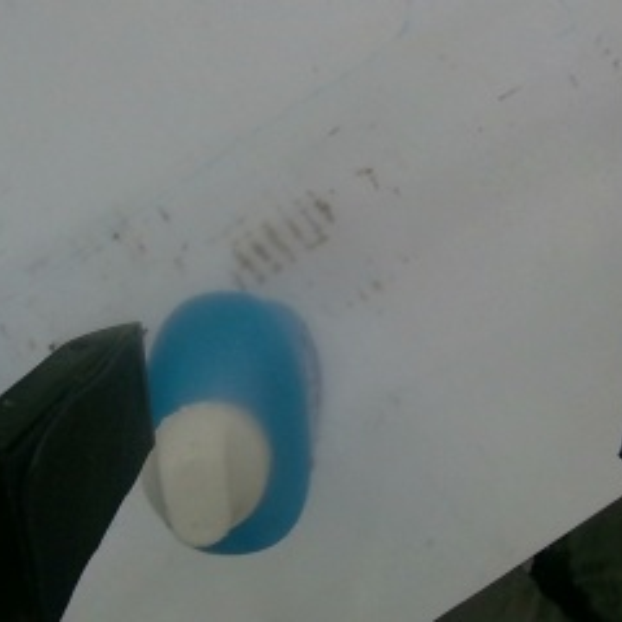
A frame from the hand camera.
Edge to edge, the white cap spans 0.03 metres.
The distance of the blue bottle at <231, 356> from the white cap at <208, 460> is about 0.04 metres.
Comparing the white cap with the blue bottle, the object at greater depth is the blue bottle.
